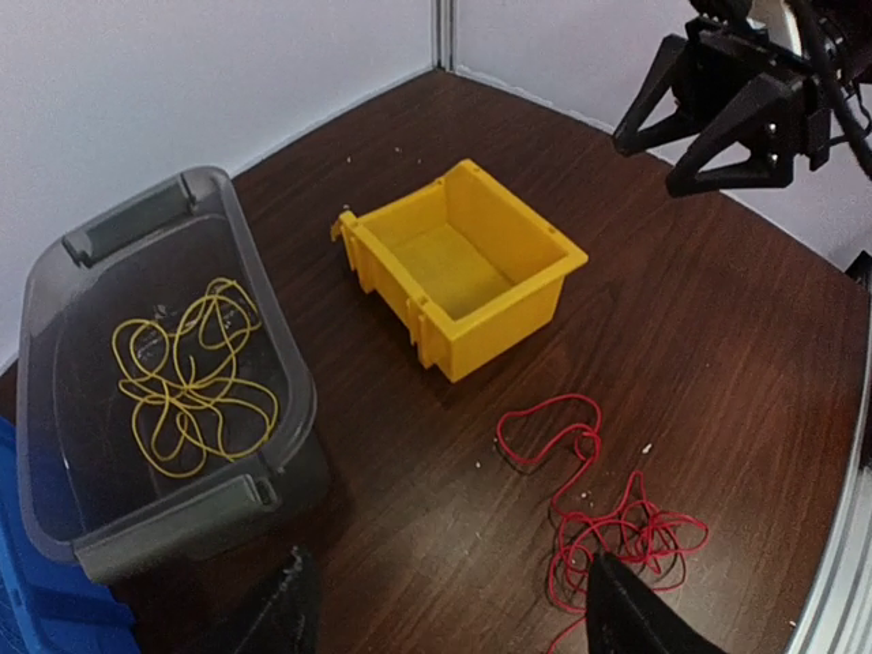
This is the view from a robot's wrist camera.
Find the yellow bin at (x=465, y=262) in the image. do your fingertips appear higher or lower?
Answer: lower
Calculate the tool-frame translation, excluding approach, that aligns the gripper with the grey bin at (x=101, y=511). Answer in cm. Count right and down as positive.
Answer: (-20.4, 8.8)
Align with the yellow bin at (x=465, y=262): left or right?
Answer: right
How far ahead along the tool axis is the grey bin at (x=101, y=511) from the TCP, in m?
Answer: 0.079
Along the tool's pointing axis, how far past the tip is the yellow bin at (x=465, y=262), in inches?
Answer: 13.1
